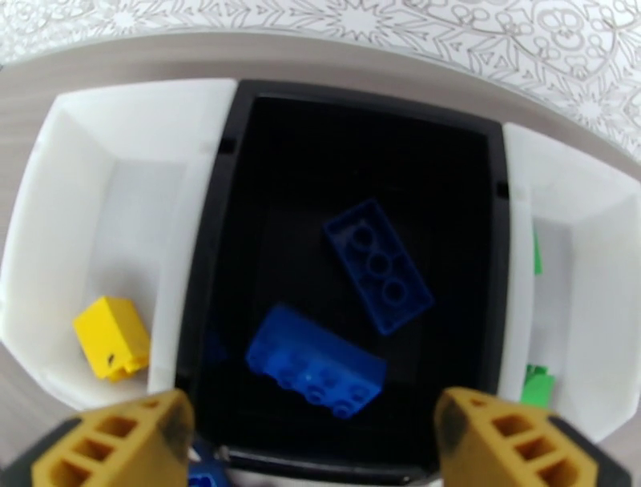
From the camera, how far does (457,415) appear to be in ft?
0.253

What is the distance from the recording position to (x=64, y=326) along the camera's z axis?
162 mm

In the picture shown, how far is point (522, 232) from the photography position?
0.115 meters

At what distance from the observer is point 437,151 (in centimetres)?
14.2

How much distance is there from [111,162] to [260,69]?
129mm

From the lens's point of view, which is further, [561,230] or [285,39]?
[285,39]

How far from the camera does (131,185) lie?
0.200 m

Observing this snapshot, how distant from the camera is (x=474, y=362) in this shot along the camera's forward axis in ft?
0.365

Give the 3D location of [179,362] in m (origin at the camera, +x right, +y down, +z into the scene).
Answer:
(-0.049, 0.041, 0.105)

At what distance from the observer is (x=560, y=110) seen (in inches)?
8.96

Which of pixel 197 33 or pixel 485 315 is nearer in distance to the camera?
pixel 485 315

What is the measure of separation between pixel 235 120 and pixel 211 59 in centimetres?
15.3

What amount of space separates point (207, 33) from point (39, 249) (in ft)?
0.721

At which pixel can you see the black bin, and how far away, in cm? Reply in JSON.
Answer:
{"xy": [360, 99], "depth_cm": 12.6}

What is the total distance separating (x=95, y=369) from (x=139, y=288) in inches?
2.40

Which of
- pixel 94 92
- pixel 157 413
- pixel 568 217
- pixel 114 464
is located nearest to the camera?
pixel 114 464

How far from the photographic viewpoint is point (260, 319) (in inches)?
7.14

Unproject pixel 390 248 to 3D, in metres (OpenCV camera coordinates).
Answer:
(0.037, 0.002, 0.173)
